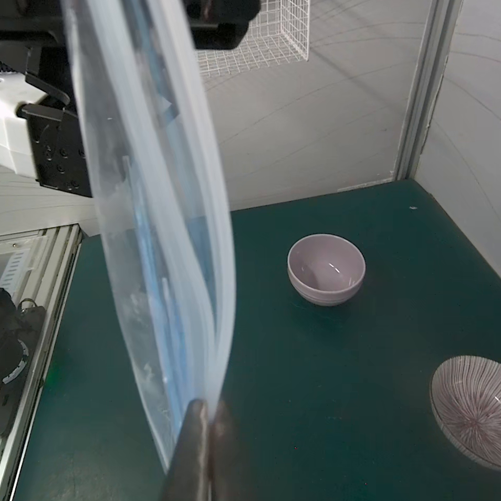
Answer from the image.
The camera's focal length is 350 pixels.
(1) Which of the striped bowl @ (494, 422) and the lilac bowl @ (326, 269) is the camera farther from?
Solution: the lilac bowl
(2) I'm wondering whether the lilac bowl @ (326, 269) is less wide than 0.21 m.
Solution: yes
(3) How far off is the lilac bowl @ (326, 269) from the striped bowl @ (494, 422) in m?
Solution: ~0.272 m
